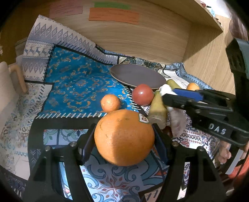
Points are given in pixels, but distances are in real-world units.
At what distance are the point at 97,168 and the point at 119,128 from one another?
0.067m

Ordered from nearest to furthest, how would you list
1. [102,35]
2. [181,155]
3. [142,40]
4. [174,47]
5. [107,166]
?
[181,155] < [107,166] < [102,35] < [142,40] < [174,47]

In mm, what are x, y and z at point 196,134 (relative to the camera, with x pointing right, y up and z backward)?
(150, -72, -149)

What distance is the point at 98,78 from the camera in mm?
275

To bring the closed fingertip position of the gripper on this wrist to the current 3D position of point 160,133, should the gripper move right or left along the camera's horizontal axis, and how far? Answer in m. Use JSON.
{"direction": "right", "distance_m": 0.037}

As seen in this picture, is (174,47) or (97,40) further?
(174,47)

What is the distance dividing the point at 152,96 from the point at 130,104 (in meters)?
0.053

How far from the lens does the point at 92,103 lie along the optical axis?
20.0 centimetres

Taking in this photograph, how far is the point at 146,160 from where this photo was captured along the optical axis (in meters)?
0.111

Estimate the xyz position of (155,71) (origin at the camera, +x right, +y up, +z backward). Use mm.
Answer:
(127, 117, -365)

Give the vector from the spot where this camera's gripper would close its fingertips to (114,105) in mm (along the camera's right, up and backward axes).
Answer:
(-18, 25, -38)

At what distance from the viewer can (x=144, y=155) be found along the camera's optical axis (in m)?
0.079

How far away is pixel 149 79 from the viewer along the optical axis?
324 mm

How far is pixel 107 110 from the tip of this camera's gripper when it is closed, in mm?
51

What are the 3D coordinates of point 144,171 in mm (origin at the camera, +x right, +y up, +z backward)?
(26, -93, -98)

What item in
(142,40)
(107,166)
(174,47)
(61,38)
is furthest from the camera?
(174,47)

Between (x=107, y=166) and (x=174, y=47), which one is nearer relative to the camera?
(x=107, y=166)

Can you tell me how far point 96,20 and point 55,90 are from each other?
294mm

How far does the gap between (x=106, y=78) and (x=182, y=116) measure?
234 mm

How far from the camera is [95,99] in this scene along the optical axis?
211 mm

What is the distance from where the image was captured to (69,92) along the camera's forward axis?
0.212 meters

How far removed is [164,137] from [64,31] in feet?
0.968

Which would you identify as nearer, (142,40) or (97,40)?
(97,40)

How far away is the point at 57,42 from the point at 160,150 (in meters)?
0.296

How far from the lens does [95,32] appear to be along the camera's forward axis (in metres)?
0.293

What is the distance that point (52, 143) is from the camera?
100 mm

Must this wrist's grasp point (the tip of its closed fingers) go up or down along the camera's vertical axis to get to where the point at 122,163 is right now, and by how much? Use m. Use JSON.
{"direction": "down", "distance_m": 0.024}
